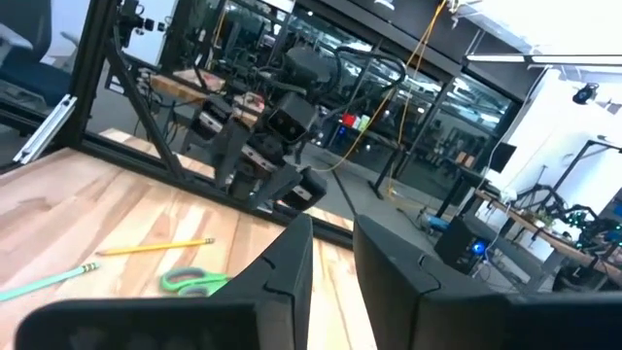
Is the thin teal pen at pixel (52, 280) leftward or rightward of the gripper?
left
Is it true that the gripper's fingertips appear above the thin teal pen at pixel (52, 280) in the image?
yes
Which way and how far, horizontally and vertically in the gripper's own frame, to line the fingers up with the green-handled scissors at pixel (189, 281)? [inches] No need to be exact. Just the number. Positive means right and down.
[-7, 10]
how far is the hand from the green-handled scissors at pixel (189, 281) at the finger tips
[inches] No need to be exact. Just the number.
16
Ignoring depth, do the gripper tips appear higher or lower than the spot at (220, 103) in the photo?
lower
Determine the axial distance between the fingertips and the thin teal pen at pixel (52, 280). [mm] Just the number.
202
